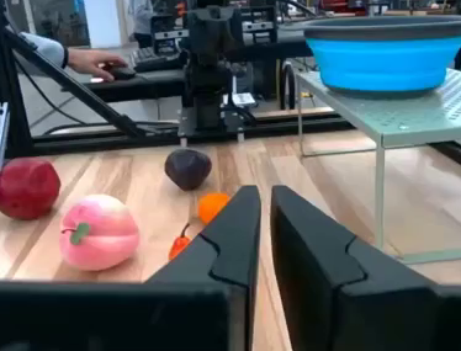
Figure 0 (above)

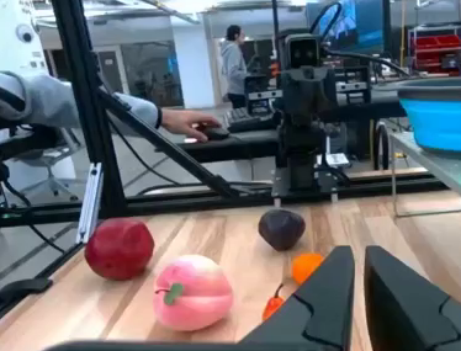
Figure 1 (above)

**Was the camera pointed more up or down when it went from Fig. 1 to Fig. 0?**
down

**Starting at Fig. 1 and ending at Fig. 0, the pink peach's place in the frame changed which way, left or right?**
left

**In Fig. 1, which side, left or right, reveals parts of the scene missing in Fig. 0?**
left

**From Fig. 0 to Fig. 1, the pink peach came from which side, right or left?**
left

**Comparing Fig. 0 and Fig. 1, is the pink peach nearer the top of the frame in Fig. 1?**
no

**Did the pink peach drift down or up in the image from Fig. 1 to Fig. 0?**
up

